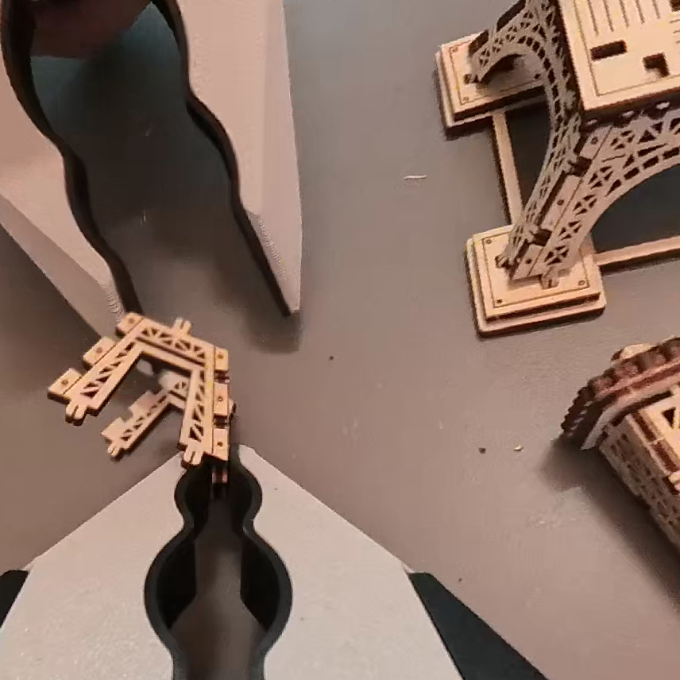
Work out how far point x=534, y=539 is from point x=124, y=597. Give it in mm. Digits only.
88
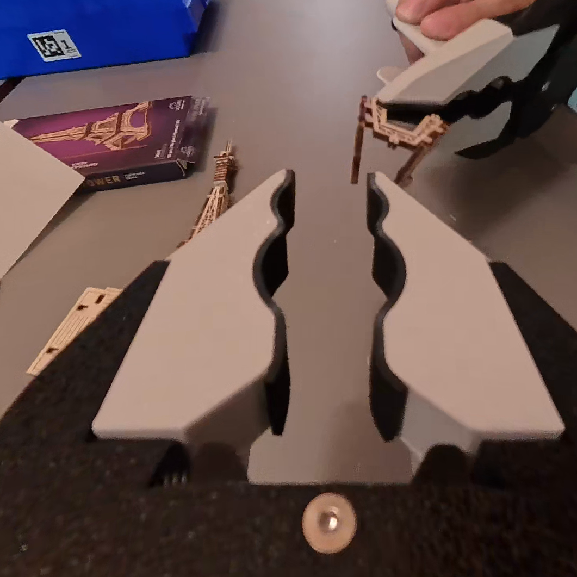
Work out how far point x=406, y=263 is from point x=140, y=170. Give it in mm. Digits only.
281
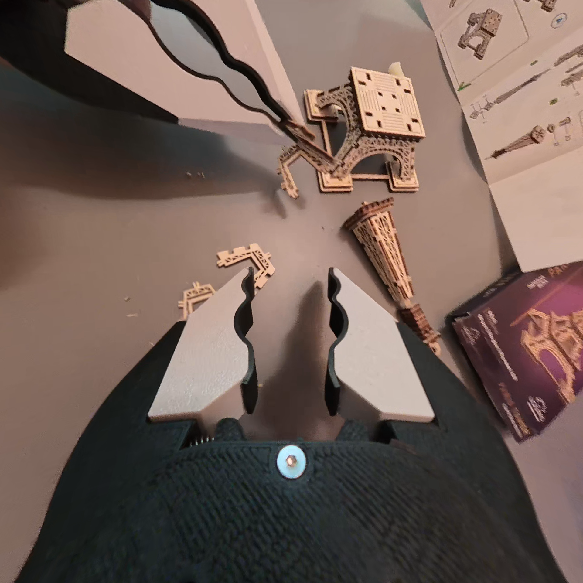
Work out how far point x=460, y=254 is from point x=502, y=346. Give it in mm. Digits only.
74
